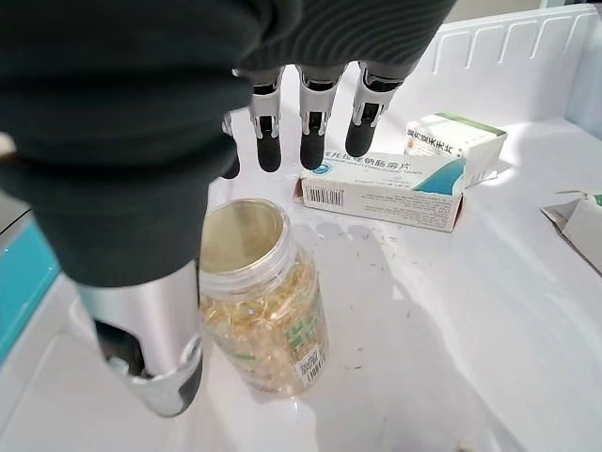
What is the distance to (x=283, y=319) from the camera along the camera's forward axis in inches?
4.41

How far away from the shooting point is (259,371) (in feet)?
0.423

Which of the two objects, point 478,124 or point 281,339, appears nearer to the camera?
point 281,339

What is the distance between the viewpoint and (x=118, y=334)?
0.063 metres

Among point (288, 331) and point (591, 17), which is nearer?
point (288, 331)

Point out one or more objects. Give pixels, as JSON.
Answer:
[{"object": "smaller box", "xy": [451, 137]}, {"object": "white-and-blue medicine box", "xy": [381, 188]}]

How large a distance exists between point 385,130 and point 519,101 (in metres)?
0.129

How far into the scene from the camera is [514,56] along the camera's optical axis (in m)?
0.259

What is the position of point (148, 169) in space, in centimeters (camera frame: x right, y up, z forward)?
(-2.6, 1.0, 5.0)

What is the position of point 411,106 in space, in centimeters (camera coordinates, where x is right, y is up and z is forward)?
(11.1, 11.7, 28.0)

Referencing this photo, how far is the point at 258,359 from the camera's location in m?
0.122

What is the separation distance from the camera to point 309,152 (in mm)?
143

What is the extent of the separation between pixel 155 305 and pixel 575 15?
0.380m

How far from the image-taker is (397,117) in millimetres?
284

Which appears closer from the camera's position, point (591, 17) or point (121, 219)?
point (121, 219)

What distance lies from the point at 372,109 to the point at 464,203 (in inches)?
4.59

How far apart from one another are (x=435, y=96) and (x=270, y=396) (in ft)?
0.942

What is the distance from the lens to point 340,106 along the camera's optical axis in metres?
0.283
